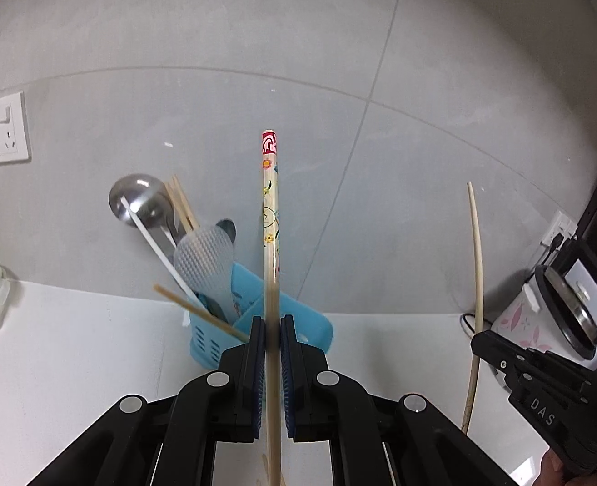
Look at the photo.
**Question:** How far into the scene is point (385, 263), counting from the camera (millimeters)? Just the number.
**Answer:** 414

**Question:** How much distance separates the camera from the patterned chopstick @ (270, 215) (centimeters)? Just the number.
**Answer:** 13.9

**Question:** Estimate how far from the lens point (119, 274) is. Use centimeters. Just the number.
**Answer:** 35.1

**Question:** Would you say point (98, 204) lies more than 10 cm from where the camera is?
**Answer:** Yes

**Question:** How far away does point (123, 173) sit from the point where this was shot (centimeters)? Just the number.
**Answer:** 25.9

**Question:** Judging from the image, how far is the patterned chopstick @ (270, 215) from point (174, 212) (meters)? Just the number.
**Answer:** 0.143

